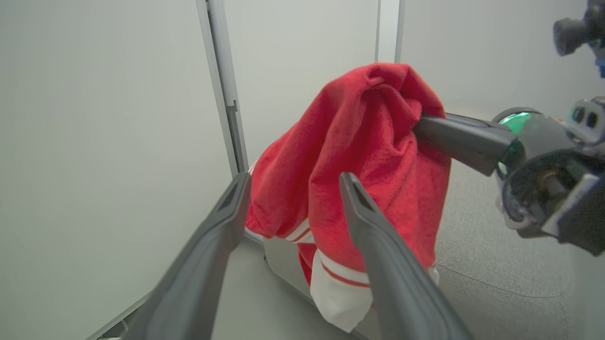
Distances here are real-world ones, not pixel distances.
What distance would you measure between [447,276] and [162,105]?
64.8cm

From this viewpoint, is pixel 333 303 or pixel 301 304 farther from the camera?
pixel 301 304

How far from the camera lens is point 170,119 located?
0.558m

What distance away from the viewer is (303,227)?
170mm

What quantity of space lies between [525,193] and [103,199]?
0.659 meters

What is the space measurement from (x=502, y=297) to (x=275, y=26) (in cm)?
84.9

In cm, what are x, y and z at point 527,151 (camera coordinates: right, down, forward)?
(11.9, -0.6, 11.8)

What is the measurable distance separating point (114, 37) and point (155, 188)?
33.7cm

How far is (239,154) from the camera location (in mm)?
762

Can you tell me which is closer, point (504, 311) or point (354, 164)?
point (354, 164)

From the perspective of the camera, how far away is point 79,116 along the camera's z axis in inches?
16.56

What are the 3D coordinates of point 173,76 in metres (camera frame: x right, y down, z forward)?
(-0.310, -0.208, 0.543)

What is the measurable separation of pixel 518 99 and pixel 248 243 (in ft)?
4.424

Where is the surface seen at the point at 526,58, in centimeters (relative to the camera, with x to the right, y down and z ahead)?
(97.6, -46.2, 96.0)

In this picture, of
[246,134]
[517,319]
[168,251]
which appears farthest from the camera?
[246,134]

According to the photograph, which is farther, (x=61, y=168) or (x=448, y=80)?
(x=448, y=80)

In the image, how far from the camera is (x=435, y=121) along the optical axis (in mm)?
142

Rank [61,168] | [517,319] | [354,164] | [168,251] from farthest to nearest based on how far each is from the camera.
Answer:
[168,251], [61,168], [517,319], [354,164]

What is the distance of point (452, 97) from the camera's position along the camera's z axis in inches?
47.47

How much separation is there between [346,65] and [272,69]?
52.2 centimetres

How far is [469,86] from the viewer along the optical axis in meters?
1.137

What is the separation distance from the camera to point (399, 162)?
0.124 metres

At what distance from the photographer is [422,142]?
0.153m
